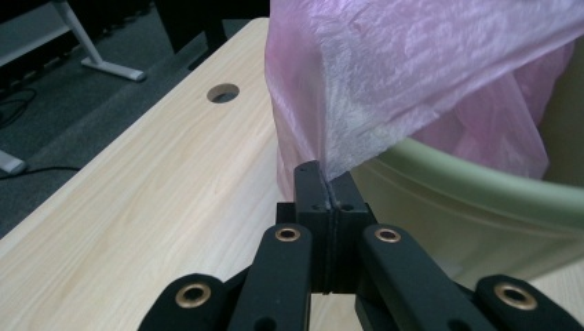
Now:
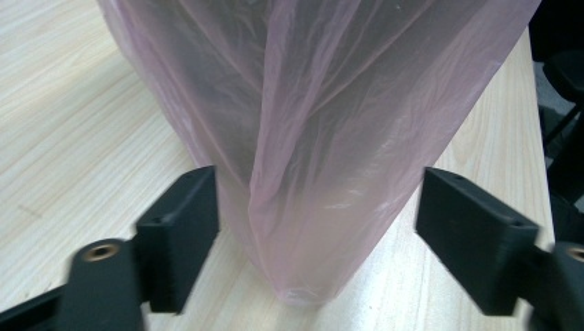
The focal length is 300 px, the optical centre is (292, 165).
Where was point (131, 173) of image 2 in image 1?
hidden
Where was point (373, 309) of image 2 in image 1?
out of view
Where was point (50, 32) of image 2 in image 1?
[188, 160]
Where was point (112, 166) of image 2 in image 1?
hidden
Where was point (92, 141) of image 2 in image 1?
hidden
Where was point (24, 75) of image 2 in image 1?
[181, 207]
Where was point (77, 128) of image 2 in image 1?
[236, 260]
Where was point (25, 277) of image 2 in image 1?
out of view
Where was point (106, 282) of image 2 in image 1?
on the gripper
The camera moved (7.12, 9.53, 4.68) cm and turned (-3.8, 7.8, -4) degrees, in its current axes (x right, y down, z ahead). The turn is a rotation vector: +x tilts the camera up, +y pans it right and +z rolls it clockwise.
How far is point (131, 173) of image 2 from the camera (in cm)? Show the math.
Match in image 1: hidden, so can't triangulate
Estimated depth ≈ 21.2 cm
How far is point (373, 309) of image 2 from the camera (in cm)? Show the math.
Match in image 1: out of view, so can't triangulate
Estimated depth ≈ 17.2 cm
